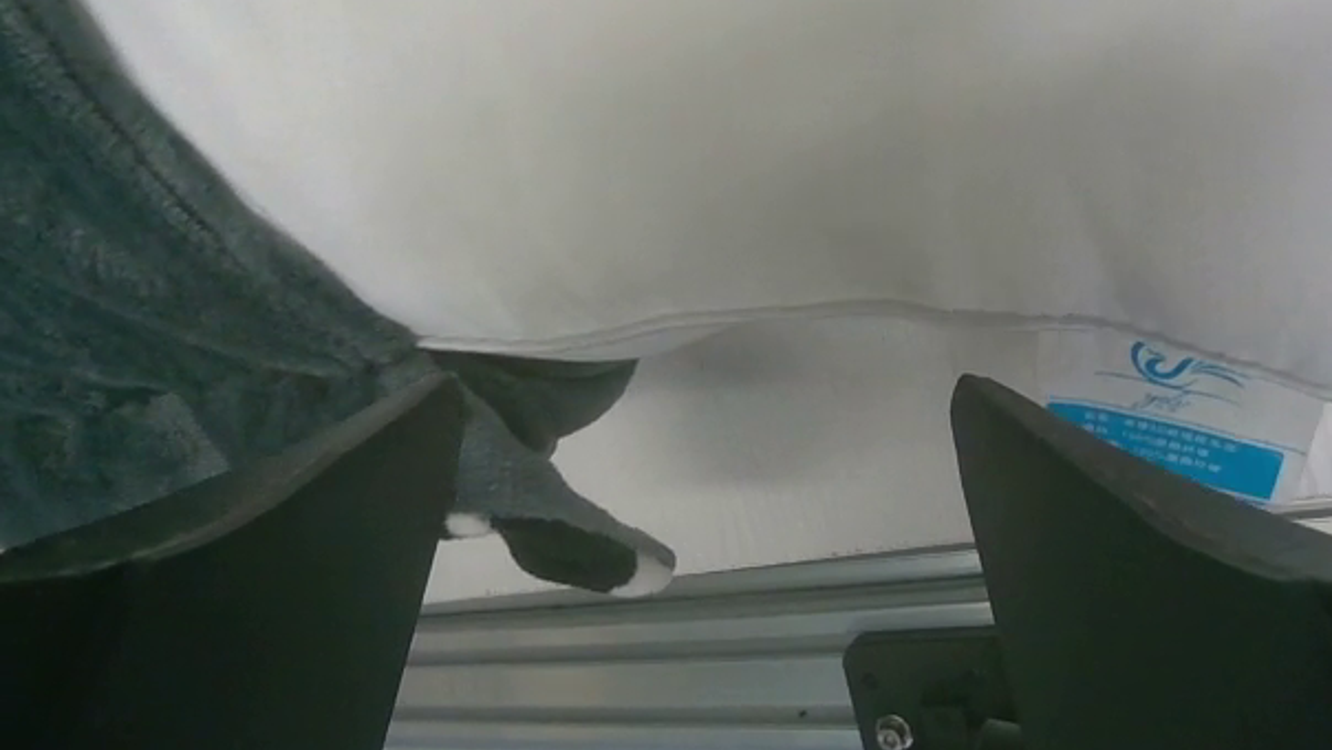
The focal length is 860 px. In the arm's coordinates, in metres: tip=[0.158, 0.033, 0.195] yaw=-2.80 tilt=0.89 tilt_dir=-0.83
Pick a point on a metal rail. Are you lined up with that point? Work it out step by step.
Metal rail: at (706, 601)
Going straight down, the gripper lands at: (935, 301)
Offset right in the image ≈ -0.098 m
Offset up in the image ≈ -0.138 m
Image right, in the arm's axes = (cos(yaw), sin(yaw)) = (cos(-2.80), sin(-2.80)) = (-0.942, -0.335)
Image up, in the arm's axes = (-sin(yaw), cos(yaw)) = (0.335, -0.942)
Move = offset right × image right + offset up × image up = -0.098 × (-0.942, -0.335) + (-0.138) × (0.335, -0.942) = (0.046, 0.163) m
New position = tip + move = (0.158, 0.033) + (0.046, 0.163) = (0.204, 0.196) m
Distance to move = √(0.046² + 0.163²) = 0.169 m
Lined up (within 0.02 m)? 0.169 ≥ 0.02, so no
